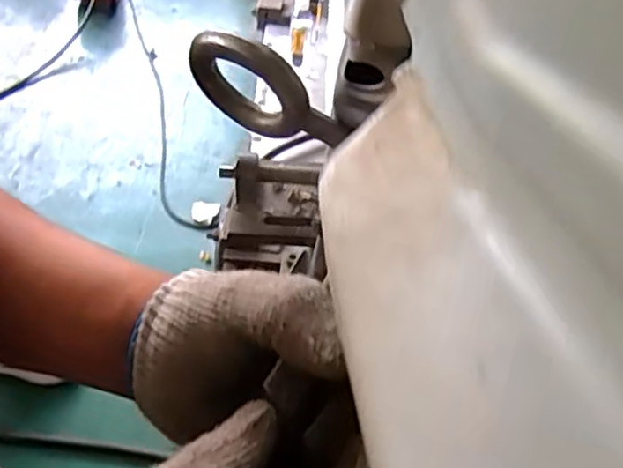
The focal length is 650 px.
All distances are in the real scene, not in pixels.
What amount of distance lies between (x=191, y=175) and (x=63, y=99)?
674 mm

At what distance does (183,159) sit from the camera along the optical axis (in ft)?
7.364

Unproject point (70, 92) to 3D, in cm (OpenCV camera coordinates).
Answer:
(-94.0, -55.2, 249.6)

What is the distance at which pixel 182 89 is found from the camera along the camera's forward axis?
2448mm

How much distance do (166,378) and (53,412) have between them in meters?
1.361

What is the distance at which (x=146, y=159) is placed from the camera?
220.8cm

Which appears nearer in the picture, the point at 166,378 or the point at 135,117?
the point at 166,378

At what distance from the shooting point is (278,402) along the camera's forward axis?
0.259 metres

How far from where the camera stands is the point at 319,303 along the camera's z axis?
256 mm

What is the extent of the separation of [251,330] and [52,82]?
2.495 metres

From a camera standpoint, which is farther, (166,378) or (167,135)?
(167,135)

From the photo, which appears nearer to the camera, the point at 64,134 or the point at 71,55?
the point at 64,134

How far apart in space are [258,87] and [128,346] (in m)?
1.344

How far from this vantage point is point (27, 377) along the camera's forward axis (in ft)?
5.221

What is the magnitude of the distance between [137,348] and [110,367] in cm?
4.6

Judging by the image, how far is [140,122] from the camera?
239.0 cm

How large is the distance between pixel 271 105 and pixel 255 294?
1.383 m

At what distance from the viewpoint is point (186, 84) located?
2.456 metres

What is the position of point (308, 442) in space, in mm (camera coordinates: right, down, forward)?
(-1, 79, 252)

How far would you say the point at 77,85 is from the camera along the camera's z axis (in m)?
2.513

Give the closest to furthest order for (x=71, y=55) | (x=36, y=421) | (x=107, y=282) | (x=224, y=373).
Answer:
1. (x=224, y=373)
2. (x=107, y=282)
3. (x=36, y=421)
4. (x=71, y=55)

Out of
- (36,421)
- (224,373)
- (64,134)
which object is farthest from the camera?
(64,134)

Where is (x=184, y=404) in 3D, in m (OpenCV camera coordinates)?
(-0.059, 0.078, 0.302)
